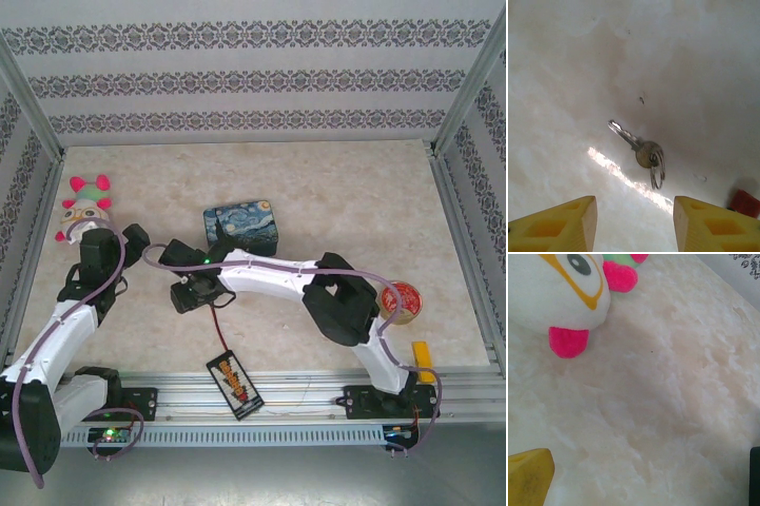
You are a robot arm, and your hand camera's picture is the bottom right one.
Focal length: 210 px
The plush toy at (x=543, y=297) sits 0.167 m from the camera.
Horizontally, the plush toy at (x=543, y=297) is offset from the gripper to the left.
The gripper-frame vertical offset from the gripper line to the plush toy at (x=543, y=297) comes out to 0.061 m up.
